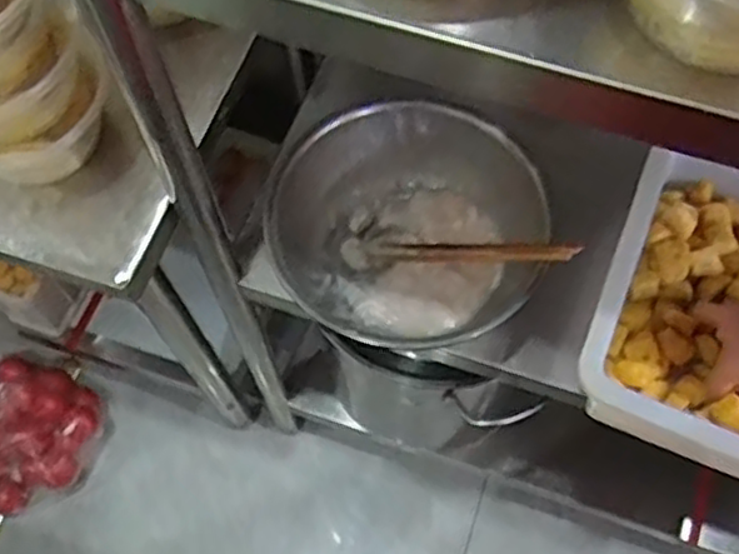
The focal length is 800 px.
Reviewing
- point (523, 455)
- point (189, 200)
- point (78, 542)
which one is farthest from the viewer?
point (78, 542)

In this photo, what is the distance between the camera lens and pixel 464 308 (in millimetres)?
891

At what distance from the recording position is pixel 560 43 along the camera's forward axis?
441 mm

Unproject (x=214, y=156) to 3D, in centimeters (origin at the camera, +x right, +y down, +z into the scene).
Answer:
(-29.7, -22.9, 156.4)

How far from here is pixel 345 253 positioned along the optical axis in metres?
0.926

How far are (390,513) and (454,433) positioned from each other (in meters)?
0.268

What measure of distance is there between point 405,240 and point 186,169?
284 millimetres

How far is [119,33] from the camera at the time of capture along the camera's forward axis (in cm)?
54.1

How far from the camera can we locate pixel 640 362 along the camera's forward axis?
0.803 m

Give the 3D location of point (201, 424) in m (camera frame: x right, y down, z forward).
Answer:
(-0.313, 0.278, 1.503)

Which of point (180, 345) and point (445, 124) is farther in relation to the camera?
point (180, 345)

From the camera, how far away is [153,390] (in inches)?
60.21

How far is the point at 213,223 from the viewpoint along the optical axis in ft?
2.609

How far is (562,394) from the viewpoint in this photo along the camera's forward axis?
85.0cm

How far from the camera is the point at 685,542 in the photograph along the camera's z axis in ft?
4.085

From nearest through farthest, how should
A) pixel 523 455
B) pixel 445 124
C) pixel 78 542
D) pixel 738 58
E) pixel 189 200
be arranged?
1. pixel 738 58
2. pixel 189 200
3. pixel 445 124
4. pixel 523 455
5. pixel 78 542

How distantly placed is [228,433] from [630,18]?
120.0cm

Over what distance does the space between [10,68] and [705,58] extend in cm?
50.0

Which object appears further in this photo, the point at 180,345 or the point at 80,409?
the point at 80,409

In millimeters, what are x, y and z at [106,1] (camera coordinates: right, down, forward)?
(-164, -172, 515)

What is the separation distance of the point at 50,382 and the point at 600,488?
3.296ft

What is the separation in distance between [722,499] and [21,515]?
1.196 metres

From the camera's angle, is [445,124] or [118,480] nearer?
[445,124]
